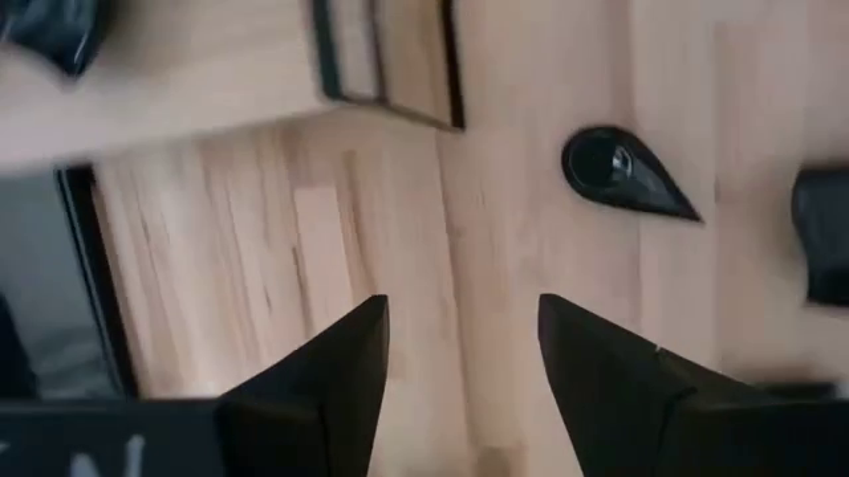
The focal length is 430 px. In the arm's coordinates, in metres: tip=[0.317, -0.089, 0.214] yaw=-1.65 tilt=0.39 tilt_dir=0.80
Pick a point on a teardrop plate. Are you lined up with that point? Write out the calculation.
Teardrop plate: at (624, 174)
Where the gripper would land: (532, 238)
Gap right in the image ≈ 0.060 m
Gap up in the image ≈ 0.046 m
Image right, in the arm's axes = (cos(yaw), sin(yaw)) = (cos(-1.65), sin(-1.65)) = (-0.079, -0.997)
Image up, in the arm's axes = (-sin(yaw), cos(yaw)) = (0.997, -0.079)
Move = gap right × image right + gap up × image up = 0.060 × (-0.079, -0.997) + 0.046 × (0.997, -0.079) = (0.041, -0.063) m
New position = tip + move = (0.317, -0.089) + (0.041, -0.063) = (0.358, -0.152) m
Distance to move = √(0.041² + (-0.063)²) = 0.075 m
Lined up (within 0.02 m)? 0.075 ≥ 0.02, so no
